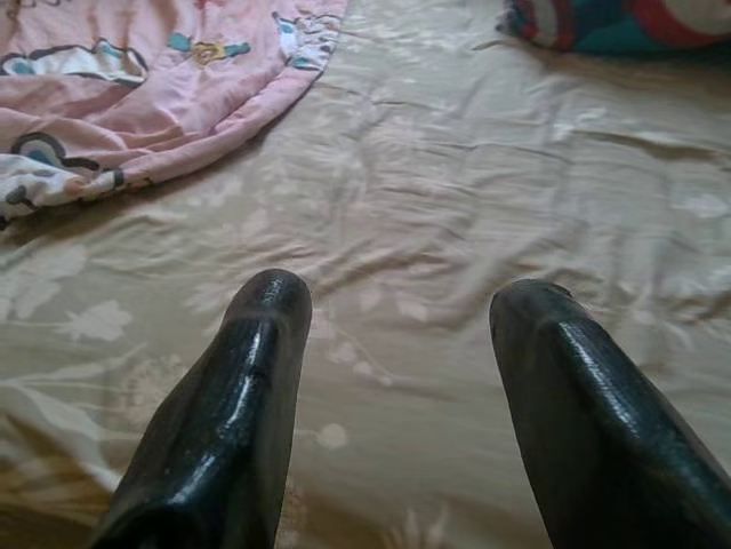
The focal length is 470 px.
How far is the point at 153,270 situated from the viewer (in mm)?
448

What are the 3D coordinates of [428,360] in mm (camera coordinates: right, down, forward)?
(57, 79, 415)

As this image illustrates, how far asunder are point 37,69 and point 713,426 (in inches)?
34.60

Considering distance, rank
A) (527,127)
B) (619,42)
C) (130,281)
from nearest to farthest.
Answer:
1. (130,281)
2. (527,127)
3. (619,42)

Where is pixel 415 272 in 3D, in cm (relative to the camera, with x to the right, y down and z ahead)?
(5.1, -0.1, 48.1)

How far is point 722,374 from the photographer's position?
436 mm

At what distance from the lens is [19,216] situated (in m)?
0.456

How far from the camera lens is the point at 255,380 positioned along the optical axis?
2.54 inches

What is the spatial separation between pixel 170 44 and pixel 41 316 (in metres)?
0.473

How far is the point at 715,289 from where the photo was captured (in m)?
0.505

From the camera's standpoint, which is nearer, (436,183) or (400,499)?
(400,499)

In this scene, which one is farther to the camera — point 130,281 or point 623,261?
point 623,261

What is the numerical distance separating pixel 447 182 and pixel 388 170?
0.251 feet

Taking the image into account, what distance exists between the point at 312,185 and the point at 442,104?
0.963ft

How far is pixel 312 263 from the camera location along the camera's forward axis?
47.5 centimetres

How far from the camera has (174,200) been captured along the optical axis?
0.510 m

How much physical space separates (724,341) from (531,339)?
51.5 centimetres

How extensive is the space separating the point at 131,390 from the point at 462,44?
2.682 feet

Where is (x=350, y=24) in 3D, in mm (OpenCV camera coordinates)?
(-30, -472, 865)

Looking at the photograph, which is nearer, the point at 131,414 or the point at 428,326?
the point at 131,414

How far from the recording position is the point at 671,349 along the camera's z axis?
0.450 meters

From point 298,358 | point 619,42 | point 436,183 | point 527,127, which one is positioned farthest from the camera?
point 619,42

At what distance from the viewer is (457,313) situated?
452mm
